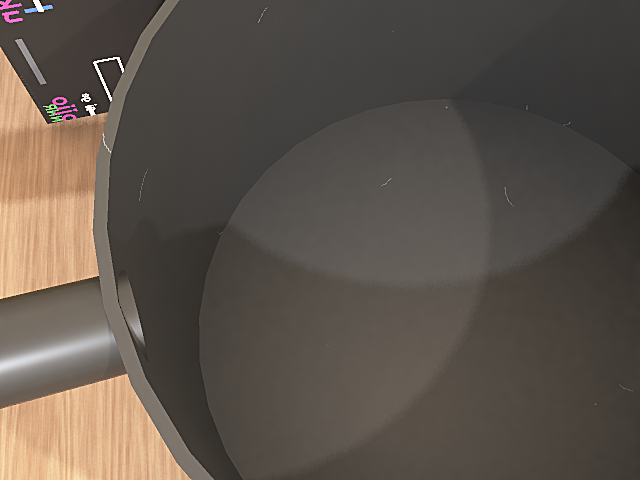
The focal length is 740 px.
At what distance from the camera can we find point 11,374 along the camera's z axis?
143 mm

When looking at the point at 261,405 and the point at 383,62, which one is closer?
the point at 261,405

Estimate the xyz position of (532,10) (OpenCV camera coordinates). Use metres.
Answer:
(0.073, -0.078, 0.252)

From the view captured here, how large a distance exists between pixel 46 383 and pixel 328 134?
0.571 feet

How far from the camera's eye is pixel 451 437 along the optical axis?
24.7 cm

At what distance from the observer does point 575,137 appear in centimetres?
29.4

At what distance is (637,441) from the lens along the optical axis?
0.808ft

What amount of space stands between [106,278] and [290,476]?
0.119m

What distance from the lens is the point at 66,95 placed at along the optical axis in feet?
0.943

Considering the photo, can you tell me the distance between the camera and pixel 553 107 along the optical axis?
291 millimetres

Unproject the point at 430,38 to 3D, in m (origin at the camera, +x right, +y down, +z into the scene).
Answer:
(0.040, -0.073, 0.268)

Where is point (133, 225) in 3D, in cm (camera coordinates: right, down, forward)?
(-4.5, -0.4, 17.9)

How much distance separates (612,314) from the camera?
264mm

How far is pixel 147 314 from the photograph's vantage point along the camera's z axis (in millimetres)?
179

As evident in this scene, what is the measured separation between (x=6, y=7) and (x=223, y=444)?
0.160m

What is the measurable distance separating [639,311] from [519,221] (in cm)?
5.3

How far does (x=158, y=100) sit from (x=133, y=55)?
17 mm

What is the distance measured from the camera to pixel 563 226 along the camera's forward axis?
278 millimetres

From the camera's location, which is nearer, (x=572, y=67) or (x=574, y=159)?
(x=572, y=67)
